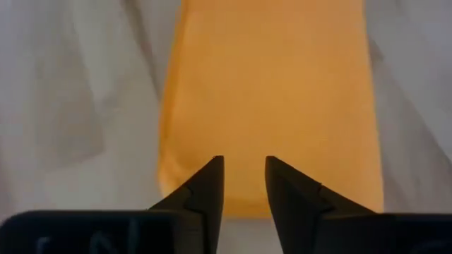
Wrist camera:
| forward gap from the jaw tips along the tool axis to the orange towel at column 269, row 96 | 7.9 centimetres |
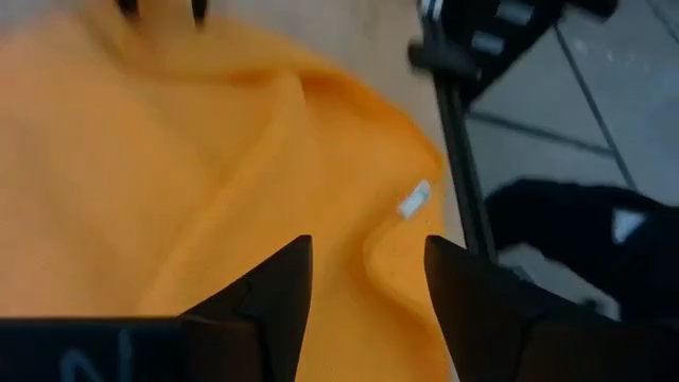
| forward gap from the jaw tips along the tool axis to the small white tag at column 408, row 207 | 8.3 centimetres |
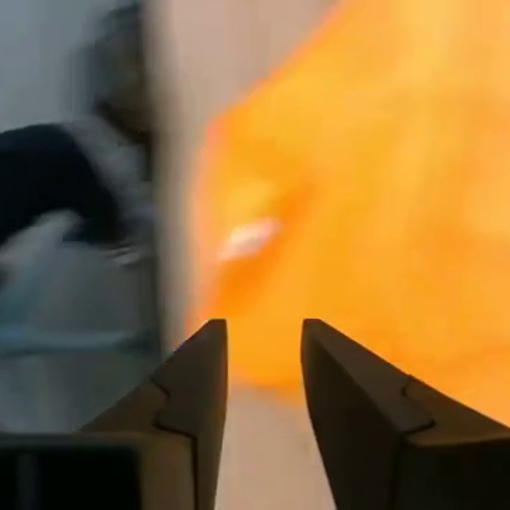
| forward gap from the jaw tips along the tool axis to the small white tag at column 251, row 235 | 12.6 centimetres |
